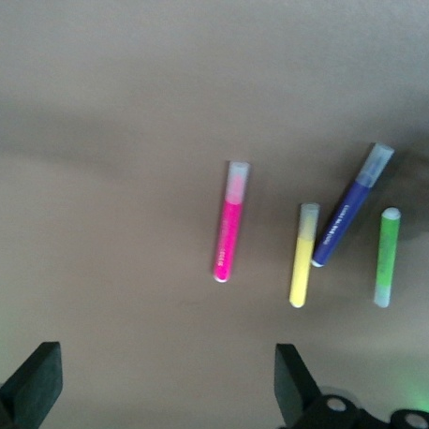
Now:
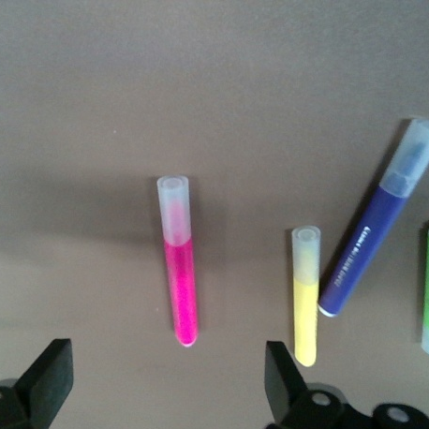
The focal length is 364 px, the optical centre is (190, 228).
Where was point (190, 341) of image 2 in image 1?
[224, 278]
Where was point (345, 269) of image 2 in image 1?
[331, 233]
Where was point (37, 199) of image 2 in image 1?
[155, 167]
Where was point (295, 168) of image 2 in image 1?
[309, 164]
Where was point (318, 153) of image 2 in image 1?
[324, 157]
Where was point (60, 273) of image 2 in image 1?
[151, 218]
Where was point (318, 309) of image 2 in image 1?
[311, 261]
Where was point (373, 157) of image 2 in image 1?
[353, 163]
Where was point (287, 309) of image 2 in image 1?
[290, 259]
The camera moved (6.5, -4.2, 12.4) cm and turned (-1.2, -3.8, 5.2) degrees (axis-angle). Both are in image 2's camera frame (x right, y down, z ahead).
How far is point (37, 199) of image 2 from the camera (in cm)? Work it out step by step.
Same point in image 1: (155, 167)
Lens distortion: small
Without the rotation = (155, 167) rotated by (1.2, 3.8, -5.2) degrees = (173, 162)
Parallax in x = 173 - 37 = 136 px
Pixels from centre = 173 - 190 = -17 px
Depth = (focal length * move right - pixels from centre * move ahead) / parallax = (364 * 6.5 - (-17) * 12.4) / 136 = (2366 - (-210.8)) / 136 = 2576.8 / 136 = 18.9 cm
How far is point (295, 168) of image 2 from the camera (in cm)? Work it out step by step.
Same point in image 1: (309, 164)
Lens distortion: small
Without the rotation = (309, 164) rotated by (1.2, 3.8, -5.2) degrees = (330, 143)
Parallax in x = 330 - 295 = 35 px
Pixels from centre = 330 - 190 = 140 px
Depth = (focal length * move right - pixels from centre * move ahead) / parallax = (364 * 6.5 - 140 * 12.4) / 35 = (2366 - 1736) / 35 = 630 / 35 = 18.0 cm
